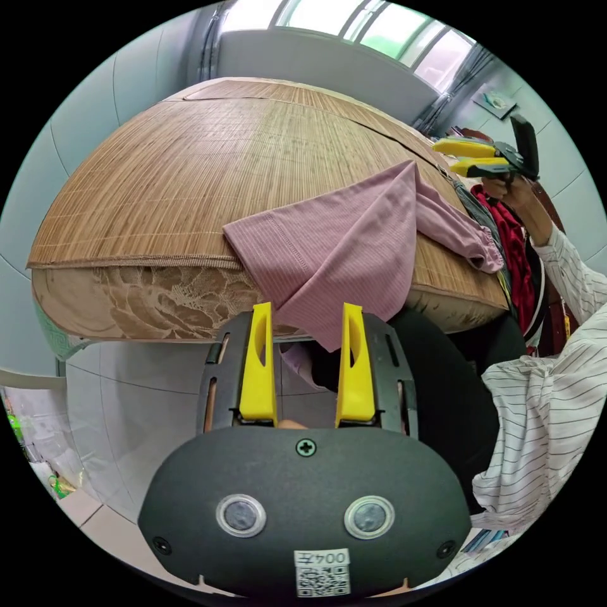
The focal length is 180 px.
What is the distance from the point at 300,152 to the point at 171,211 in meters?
0.383

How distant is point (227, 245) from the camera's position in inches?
9.68

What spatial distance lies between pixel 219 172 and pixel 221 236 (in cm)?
18.5

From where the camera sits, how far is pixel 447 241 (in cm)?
40.3

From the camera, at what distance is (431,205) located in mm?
398

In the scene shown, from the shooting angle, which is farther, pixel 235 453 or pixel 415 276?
pixel 415 276

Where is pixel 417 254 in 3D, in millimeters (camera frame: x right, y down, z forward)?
(277, -134, 376)

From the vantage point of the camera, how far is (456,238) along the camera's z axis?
1.283 ft

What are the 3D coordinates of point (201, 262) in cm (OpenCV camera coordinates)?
(-14.9, -6.7, 22.5)

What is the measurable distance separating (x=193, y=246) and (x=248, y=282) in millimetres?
107

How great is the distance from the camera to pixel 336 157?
0.430 metres

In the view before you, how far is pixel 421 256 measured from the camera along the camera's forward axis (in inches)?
14.96

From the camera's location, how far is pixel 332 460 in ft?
0.141

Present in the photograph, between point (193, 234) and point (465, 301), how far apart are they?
681 millimetres

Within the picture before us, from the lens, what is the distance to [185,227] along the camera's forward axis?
0.238 m

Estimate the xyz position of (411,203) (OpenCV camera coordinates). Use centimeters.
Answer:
(26.8, -26.5, 35.3)

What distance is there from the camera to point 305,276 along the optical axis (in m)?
0.245

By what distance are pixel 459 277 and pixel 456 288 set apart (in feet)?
0.181

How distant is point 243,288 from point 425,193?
605mm

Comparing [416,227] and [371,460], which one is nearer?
[371,460]

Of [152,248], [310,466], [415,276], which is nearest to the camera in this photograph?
[310,466]

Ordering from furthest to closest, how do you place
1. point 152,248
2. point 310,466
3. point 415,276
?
point 415,276, point 152,248, point 310,466

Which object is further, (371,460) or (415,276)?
(415,276)
